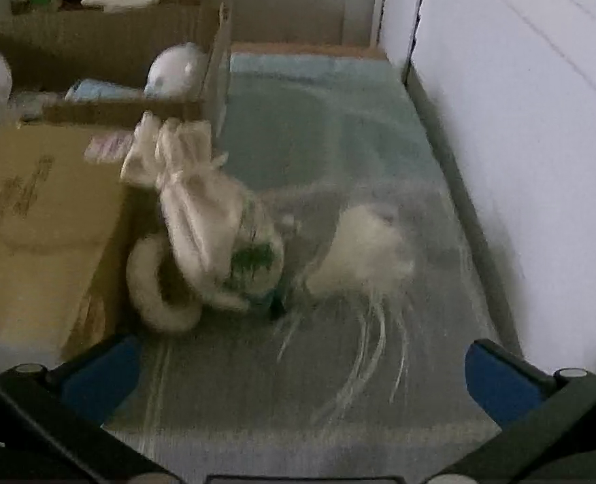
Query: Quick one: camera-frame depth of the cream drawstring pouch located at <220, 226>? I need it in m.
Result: Roughly 0.187 metres
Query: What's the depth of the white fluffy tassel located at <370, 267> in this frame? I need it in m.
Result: Roughly 0.210 metres
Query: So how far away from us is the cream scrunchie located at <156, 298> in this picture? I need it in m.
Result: Roughly 0.198 metres
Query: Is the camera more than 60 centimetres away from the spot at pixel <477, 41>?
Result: No
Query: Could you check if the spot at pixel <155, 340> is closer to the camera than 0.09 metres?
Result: No
